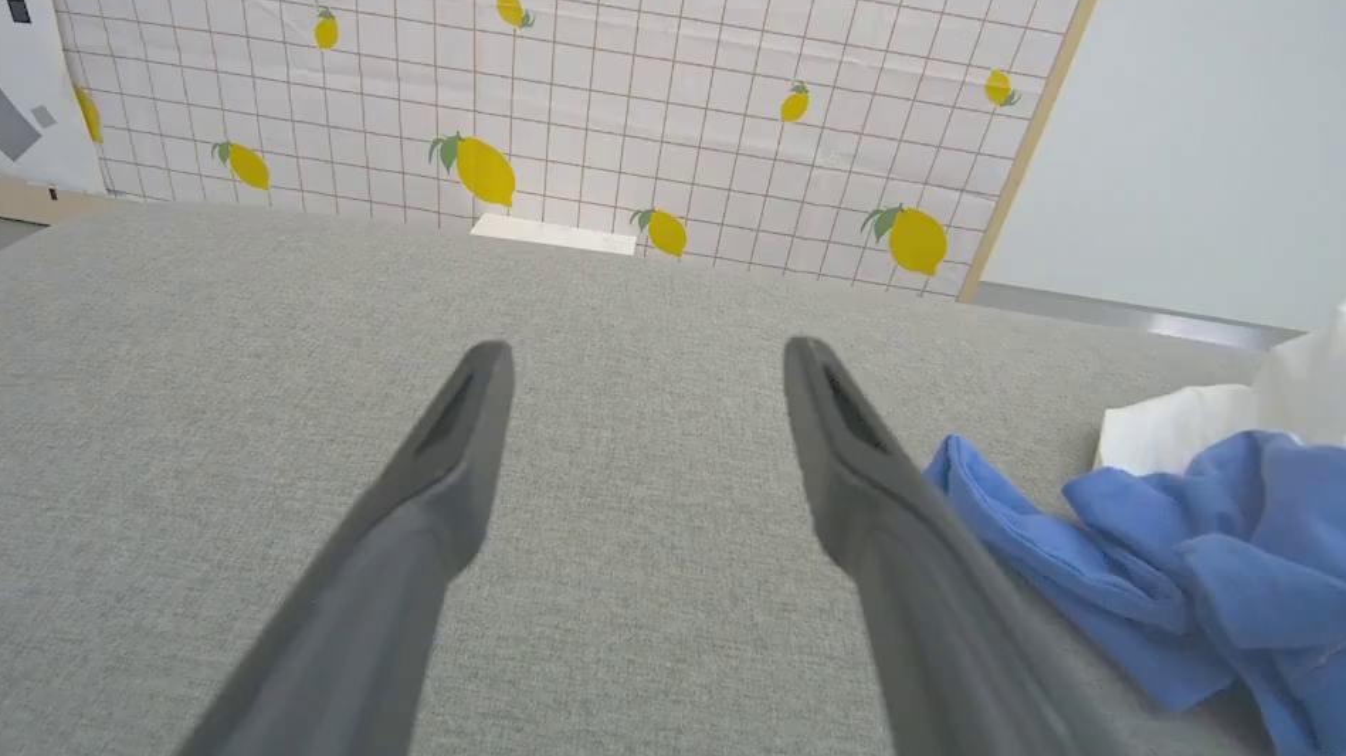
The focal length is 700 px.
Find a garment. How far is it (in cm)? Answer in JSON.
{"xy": [1258, 569], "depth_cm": 18.9}
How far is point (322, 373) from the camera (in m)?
0.296
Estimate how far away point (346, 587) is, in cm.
6.7
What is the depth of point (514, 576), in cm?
22.2
